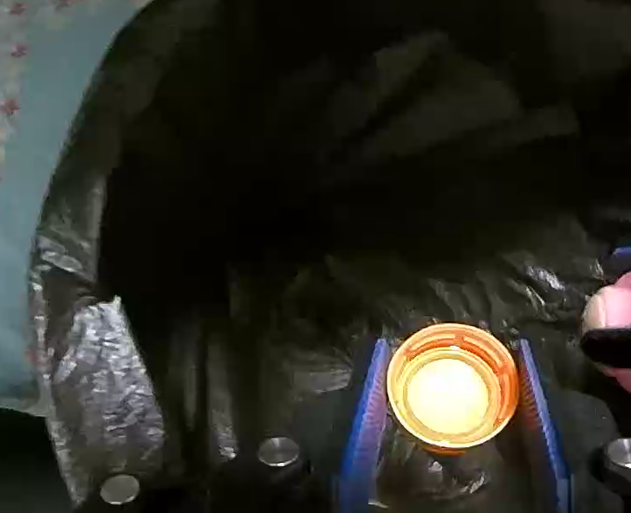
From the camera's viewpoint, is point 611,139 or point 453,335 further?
point 611,139

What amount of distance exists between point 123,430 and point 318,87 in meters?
0.101

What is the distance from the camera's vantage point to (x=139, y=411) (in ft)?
0.307

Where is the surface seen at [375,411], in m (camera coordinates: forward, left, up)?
(0.105, -0.011, -0.031)

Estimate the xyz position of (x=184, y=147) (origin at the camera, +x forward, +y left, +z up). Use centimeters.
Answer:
(11.2, 2.9, 2.3)

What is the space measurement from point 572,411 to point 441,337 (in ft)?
0.125

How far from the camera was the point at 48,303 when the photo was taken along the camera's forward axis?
88mm

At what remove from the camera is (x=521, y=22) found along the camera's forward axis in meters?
0.146

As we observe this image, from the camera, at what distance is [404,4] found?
5.28 inches

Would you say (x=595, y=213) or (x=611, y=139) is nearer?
(x=611, y=139)

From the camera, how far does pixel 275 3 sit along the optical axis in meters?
0.111

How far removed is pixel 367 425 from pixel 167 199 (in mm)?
62

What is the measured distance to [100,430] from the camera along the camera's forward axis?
3.47 inches

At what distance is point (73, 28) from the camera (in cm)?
27.8

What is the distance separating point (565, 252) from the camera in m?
0.204

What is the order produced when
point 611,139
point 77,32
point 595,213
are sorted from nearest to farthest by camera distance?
point 611,139, point 595,213, point 77,32

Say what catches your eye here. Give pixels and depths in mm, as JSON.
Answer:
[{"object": "black trash bag", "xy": [439, 45], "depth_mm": 153}, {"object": "orange bottle cap", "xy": [452, 386], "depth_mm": 121}]

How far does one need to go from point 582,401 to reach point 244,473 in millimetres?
67
